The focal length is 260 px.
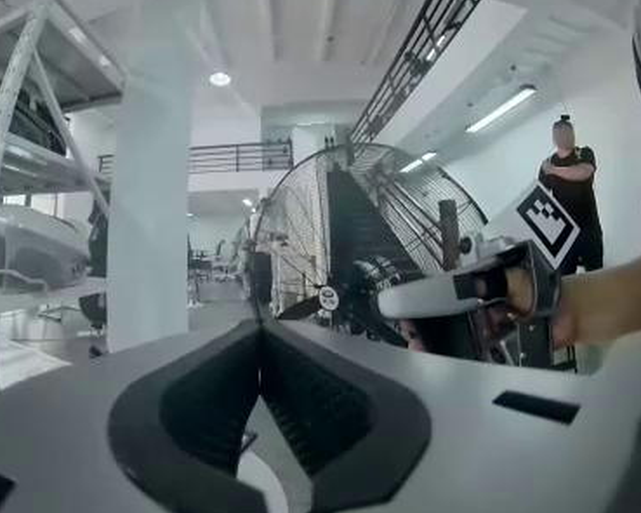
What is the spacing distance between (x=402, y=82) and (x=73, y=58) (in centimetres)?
468.0

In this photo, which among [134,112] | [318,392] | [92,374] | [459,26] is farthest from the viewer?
[459,26]

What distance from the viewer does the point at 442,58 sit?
263.0cm

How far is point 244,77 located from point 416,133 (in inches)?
129.06

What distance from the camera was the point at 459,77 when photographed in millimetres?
2509

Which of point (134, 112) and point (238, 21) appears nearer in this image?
point (134, 112)

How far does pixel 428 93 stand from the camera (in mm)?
3059

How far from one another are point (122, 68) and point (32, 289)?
36.97 inches

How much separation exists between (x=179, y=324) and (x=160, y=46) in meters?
1.154

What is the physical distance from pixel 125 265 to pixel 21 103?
662 millimetres

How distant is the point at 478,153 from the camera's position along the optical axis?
12.762 feet

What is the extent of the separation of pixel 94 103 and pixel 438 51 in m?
4.035

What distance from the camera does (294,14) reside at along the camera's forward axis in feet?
9.159

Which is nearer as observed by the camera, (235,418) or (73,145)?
(235,418)

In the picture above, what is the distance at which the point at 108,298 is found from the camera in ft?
2.412

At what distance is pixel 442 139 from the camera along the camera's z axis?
4.074m

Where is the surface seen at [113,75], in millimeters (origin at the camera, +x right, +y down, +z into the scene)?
(-843, -725, 688)

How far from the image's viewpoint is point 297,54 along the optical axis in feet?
12.137

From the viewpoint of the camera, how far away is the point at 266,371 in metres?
0.112

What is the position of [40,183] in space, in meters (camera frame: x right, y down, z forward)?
(-1.235, -0.250, 0.724)

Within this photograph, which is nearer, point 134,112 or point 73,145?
point 73,145

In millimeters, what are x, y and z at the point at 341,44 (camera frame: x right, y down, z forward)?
(544, -3495, 3560)

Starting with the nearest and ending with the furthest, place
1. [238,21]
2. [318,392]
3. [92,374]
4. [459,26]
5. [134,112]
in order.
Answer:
1. [92,374]
2. [318,392]
3. [134,112]
4. [459,26]
5. [238,21]
